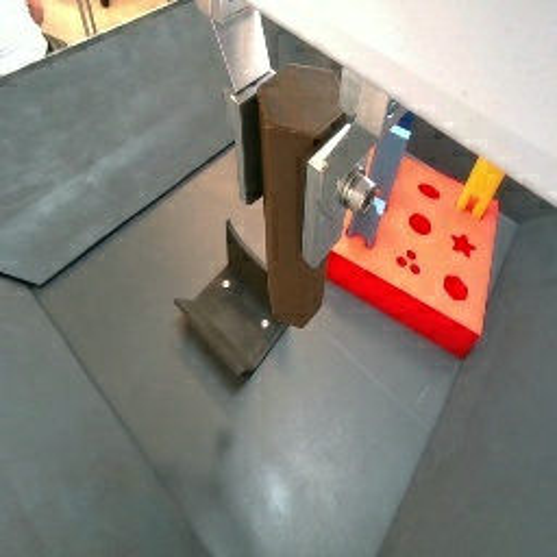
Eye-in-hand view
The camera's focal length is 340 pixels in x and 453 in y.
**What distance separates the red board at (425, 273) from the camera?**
approx. 48.0cm

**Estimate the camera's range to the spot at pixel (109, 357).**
approx. 44.5cm

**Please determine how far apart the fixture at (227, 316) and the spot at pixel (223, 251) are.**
approx. 10.0cm

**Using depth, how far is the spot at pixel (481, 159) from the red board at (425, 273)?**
approx. 15.7cm

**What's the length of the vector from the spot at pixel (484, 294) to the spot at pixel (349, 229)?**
approx. 19.7cm

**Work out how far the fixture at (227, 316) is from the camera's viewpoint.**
approx. 47.7cm

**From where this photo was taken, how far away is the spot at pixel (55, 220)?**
approx. 50.0cm

